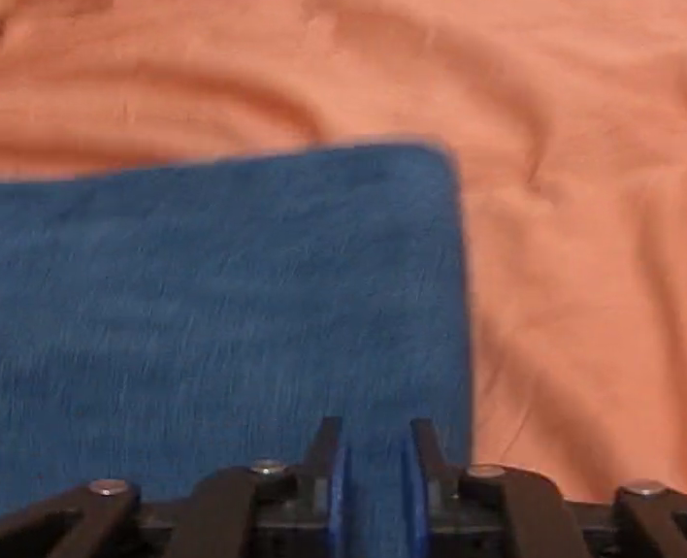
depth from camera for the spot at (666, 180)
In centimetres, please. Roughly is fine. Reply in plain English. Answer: In camera coordinates, the spot at (666, 180) has a depth of 28 cm.
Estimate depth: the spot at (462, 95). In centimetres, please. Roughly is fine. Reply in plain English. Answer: The z-distance from the camera to the spot at (462, 95) is 39 cm.
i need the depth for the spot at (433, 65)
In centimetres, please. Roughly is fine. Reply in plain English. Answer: The distance from the camera to the spot at (433, 65) is 42 cm.
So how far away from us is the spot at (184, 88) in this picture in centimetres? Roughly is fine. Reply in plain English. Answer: The z-distance from the camera to the spot at (184, 88) is 49 cm.
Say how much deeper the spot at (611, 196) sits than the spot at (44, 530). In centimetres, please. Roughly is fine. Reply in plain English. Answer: From the camera, the spot at (611, 196) is more distant than the spot at (44, 530) by 20 cm.
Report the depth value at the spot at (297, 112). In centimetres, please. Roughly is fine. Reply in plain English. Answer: The range from the camera to the spot at (297, 112) is 41 cm.
